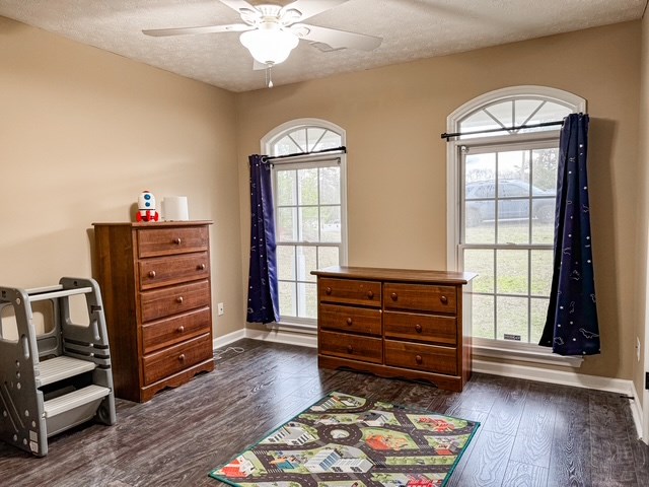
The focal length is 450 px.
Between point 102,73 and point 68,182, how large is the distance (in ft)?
2.94

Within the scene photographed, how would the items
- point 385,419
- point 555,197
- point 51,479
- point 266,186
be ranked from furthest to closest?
point 266,186, point 555,197, point 385,419, point 51,479

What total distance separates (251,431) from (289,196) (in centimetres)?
250

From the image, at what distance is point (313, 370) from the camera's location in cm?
381

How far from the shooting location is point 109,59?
350cm

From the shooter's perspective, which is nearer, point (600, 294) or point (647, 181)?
point (647, 181)

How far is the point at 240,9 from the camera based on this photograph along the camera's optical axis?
6.97 ft

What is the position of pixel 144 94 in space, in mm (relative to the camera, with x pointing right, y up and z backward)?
(-1508, 1245, -3799)

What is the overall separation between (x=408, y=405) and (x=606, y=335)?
1518 millimetres

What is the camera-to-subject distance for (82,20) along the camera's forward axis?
2916mm

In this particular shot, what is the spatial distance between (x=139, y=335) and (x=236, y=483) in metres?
1.41

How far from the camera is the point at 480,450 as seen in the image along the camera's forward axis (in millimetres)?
2475

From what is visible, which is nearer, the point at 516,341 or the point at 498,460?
the point at 498,460

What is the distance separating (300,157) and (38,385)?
288cm

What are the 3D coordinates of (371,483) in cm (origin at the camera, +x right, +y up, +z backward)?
(23, -116, -219)

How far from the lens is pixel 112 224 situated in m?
3.22

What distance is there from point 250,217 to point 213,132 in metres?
0.92

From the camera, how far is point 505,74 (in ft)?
11.5

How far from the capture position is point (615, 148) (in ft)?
10.3

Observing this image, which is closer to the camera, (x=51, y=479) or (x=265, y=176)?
(x=51, y=479)

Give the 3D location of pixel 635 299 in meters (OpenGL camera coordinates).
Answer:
(2.12, -0.38, -3.09)

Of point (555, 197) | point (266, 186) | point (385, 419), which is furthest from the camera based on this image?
point (266, 186)

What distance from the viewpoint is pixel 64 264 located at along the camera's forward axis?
127 inches
